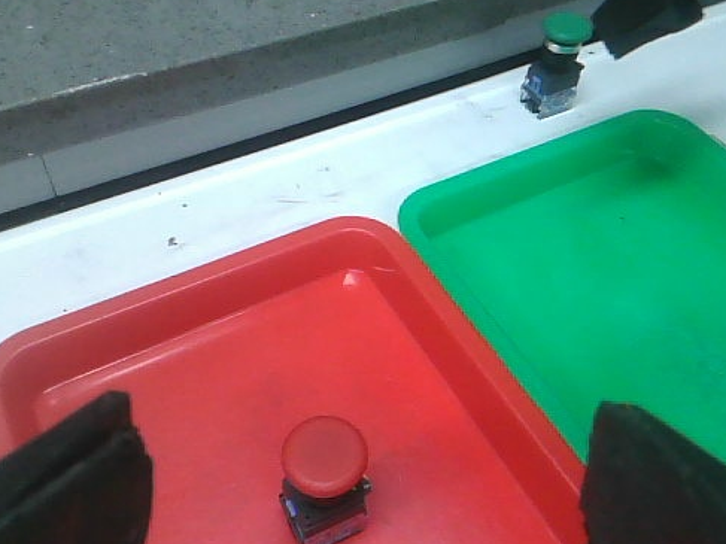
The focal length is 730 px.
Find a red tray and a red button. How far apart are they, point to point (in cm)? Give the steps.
Red tray: at (324, 321), depth ~ 46.0 cm
Red button: at (324, 452), depth ~ 32.1 cm
Offset in the image plane ~ 5.1 cm
Depth offset = 46.0 - 32.1 = 13.9 cm
Straight-line distance = sqrt(offset in the image plane**2 + depth offset**2) = sqrt(5.1**2 + 13.9**2) = 14.8 cm
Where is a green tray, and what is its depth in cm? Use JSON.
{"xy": [629, 266], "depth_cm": 50.0}
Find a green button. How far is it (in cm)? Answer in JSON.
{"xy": [570, 30], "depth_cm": 57.4}
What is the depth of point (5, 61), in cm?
46.2
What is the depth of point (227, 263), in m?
0.448
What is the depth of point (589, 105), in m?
0.614
